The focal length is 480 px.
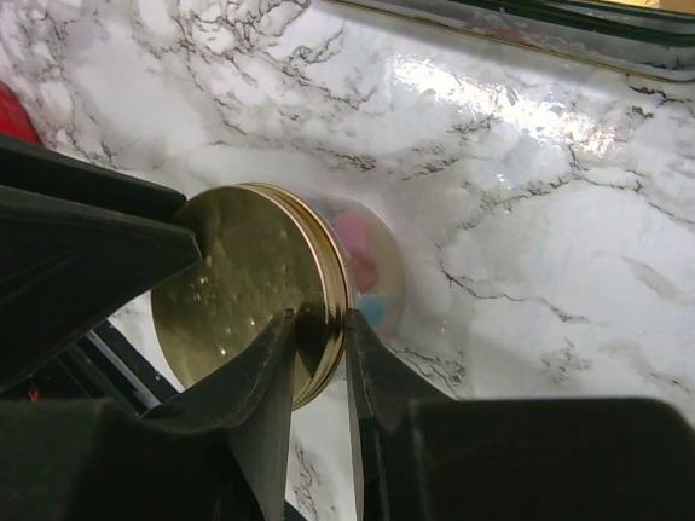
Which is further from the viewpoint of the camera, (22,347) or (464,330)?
(464,330)

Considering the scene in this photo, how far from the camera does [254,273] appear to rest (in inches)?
6.09

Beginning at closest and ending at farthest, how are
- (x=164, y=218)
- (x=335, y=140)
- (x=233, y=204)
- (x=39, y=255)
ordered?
1. (x=39, y=255)
2. (x=233, y=204)
3. (x=164, y=218)
4. (x=335, y=140)

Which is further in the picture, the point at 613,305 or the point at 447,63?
the point at 447,63

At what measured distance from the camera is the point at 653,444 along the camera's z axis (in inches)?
1.30

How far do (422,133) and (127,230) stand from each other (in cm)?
11.7

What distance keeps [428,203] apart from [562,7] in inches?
3.45

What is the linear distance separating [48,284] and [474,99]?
6.27 inches

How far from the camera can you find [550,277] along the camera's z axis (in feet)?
0.56

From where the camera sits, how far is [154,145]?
0.902 feet

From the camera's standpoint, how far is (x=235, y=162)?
244 mm

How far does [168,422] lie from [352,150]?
162 millimetres

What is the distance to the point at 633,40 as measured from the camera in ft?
0.39

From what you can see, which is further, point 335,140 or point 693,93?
point 335,140

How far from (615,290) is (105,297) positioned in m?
0.17

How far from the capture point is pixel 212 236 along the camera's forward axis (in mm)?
165

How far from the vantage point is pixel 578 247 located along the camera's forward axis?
167mm

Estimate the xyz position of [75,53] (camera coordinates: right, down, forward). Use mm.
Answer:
(-181, -137, 309)

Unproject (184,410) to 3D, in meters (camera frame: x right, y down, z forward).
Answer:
(-0.025, 0.023, 0.073)

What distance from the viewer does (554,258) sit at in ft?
0.56

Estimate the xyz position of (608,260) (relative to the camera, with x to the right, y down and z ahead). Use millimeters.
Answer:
(89, 0, 162)

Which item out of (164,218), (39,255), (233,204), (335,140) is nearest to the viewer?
(39,255)

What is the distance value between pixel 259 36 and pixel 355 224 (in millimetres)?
109
